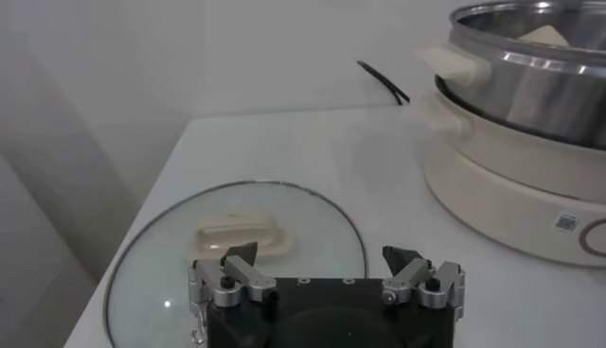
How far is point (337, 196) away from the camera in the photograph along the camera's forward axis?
45.5 centimetres

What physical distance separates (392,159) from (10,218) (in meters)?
0.687

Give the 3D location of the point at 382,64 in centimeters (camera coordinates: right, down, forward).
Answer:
(15.6, -22.3, 62.5)

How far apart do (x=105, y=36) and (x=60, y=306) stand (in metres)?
0.566

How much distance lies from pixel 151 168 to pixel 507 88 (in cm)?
69.9

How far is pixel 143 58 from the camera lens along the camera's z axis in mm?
580

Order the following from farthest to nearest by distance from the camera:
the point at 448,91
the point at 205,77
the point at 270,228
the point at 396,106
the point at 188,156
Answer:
the point at 396,106
the point at 205,77
the point at 188,156
the point at 448,91
the point at 270,228

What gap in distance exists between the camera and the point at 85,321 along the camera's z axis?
30.8 centimetres

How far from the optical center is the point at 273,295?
5.96 inches

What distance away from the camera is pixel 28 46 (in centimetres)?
55.0

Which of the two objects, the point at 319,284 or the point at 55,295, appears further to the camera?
the point at 55,295

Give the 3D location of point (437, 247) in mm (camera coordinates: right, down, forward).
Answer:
(162, 87, 376)

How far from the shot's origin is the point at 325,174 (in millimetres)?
496

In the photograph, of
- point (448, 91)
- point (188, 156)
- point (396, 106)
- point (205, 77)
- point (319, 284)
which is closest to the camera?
point (319, 284)

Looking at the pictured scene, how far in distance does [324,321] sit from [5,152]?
848mm

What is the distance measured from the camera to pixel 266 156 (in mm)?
540

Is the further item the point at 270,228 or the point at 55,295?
the point at 55,295

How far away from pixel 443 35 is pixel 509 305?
494 mm

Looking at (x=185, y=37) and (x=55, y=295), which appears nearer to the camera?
(x=185, y=37)

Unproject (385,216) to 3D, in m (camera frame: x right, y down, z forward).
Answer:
(0.109, 0.055, 0.420)

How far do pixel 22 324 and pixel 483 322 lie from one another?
75.8 cm

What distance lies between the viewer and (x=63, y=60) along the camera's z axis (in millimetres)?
568

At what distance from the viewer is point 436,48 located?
35.2 cm
